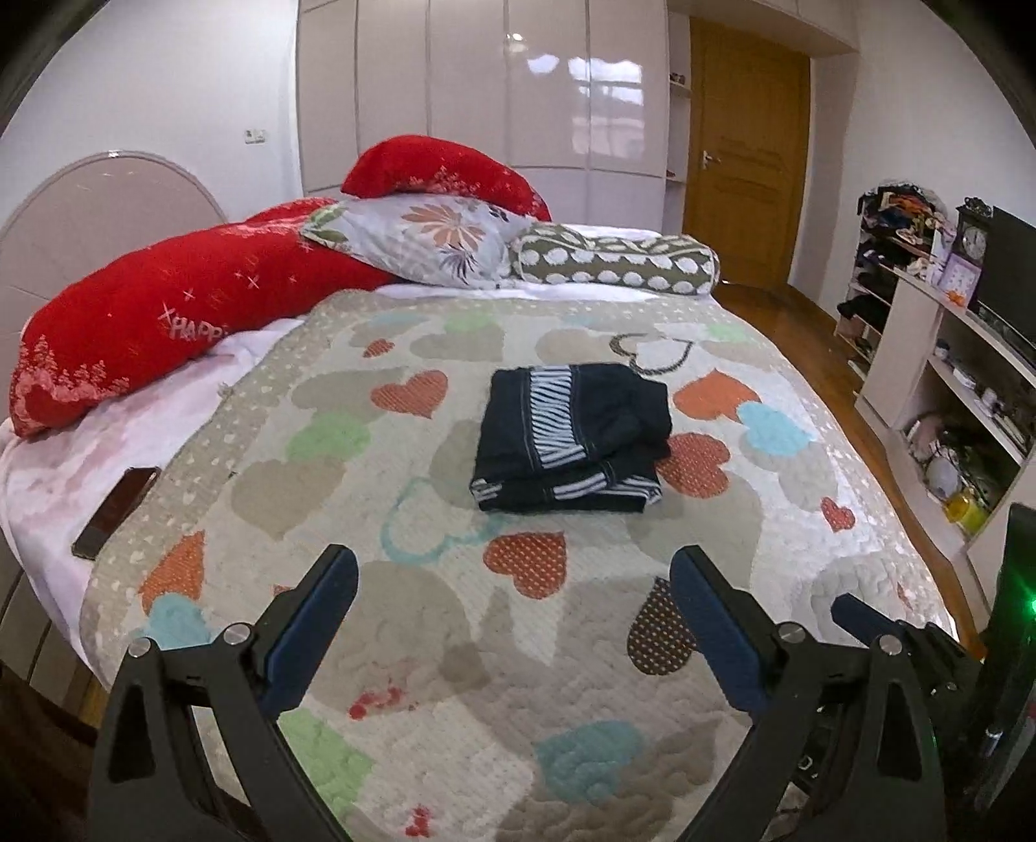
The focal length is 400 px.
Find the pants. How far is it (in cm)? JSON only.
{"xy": [574, 438], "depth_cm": 29.7}
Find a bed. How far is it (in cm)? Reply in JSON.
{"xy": [810, 415], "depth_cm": 38.0}
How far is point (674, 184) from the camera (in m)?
2.097
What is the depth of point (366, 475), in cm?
33.2
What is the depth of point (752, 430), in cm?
36.5
